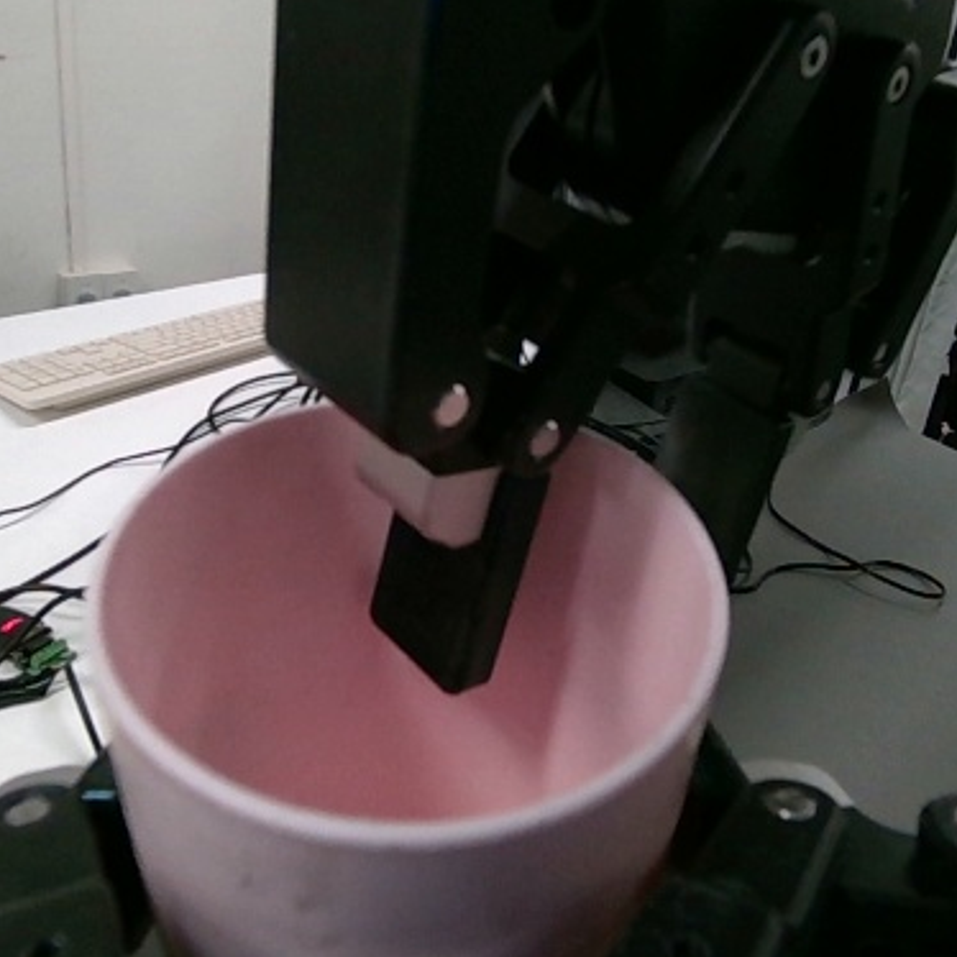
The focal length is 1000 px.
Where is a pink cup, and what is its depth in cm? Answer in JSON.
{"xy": [397, 840], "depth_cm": 8.9}
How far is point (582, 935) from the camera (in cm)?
10.6
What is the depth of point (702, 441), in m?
0.221
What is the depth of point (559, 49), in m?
0.110
